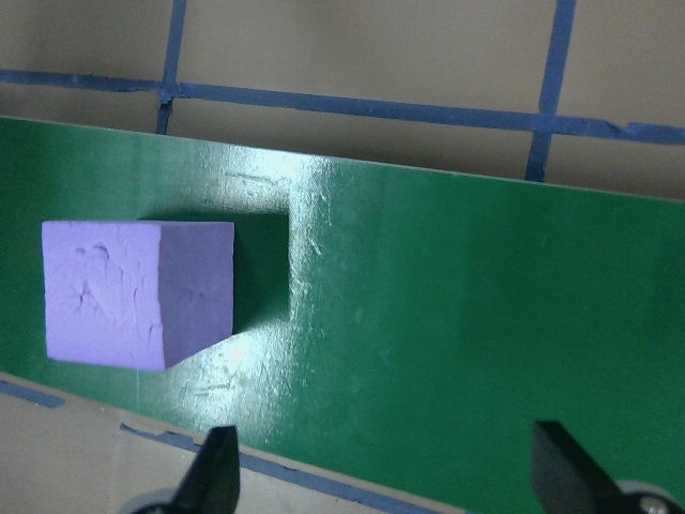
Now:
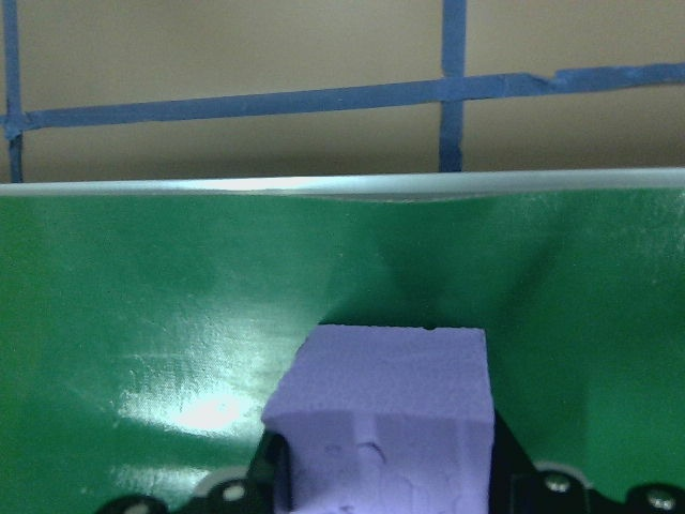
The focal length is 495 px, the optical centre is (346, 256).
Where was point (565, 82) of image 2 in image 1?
[634, 133]
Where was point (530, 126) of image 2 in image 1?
[601, 162]
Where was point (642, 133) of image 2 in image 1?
out of view
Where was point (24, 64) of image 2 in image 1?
[185, 44]
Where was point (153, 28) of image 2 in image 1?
[305, 34]
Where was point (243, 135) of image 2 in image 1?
[366, 131]
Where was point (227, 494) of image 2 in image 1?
on the gripper
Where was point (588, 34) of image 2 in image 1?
[657, 99]
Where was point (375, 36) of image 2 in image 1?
[489, 72]
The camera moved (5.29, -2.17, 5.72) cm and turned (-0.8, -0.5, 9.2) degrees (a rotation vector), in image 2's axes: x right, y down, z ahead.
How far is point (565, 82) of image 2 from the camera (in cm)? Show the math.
In image 1: (634, 133)
Lens distortion: small
Without the rotation = (634, 133) rotated by (0.8, 0.5, -9.2) degrees = (617, 80)
Disparity in x = 617 - 565 = 52 px
Pixels from centre = 617 - 346 = 271 px
Depth = (focal length × move right - pixels from centre × move ahead) / disparity = (495 × 5.29 - 271 × 5.72) / 52 = (2618.55 - 1550.12) / 52 = 1068.43 / 52 = 20.5 cm
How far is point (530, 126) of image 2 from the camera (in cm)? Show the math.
In image 1: (601, 162)
Lens distortion: small
Without the rotation = (601, 162) rotated by (0.8, 0.5, -9.2) degrees = (588, 114)
Disparity in x = 588 - 530 = 58 px
Pixels from centre = 588 - 346 = 242 px
Depth = (focal length × move right - pixels from centre × move ahead) / disparity = (495 × 5.29 - 242 × 5.72) / 58 = (2618.55 - 1384.24) / 58 = 1234.31 / 58 = 21.3 cm
